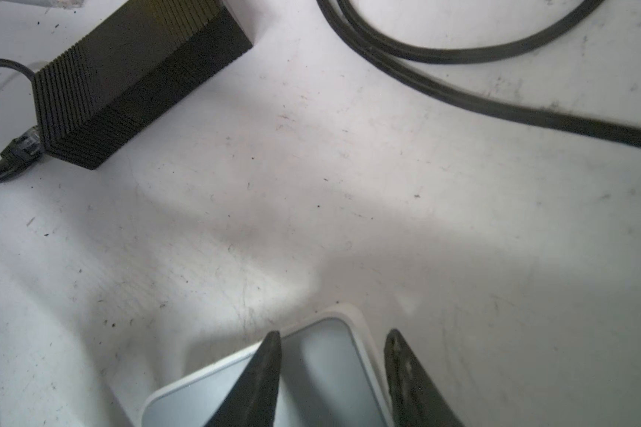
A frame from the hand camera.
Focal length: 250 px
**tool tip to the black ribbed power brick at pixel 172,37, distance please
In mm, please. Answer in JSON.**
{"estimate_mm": 176}

